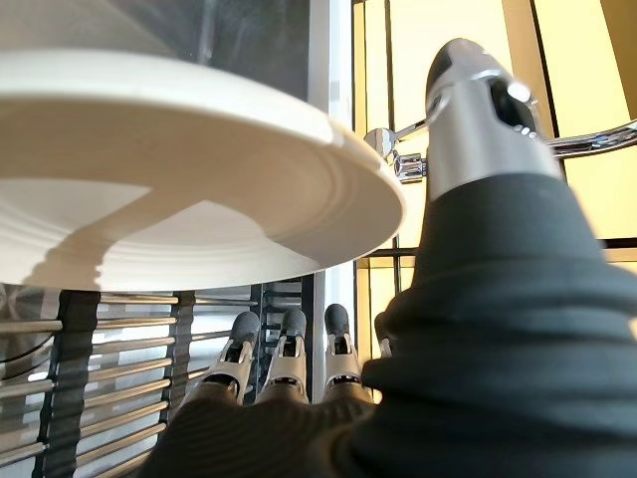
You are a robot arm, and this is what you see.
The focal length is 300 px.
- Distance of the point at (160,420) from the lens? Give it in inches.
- 9.1 in
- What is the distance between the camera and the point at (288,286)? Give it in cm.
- 32.6 cm
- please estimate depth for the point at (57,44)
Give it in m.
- 0.315 m
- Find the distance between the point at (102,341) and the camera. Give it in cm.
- 19.7 cm
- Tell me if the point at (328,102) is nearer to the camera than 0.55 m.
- yep
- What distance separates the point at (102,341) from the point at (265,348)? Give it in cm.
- 15.4 cm
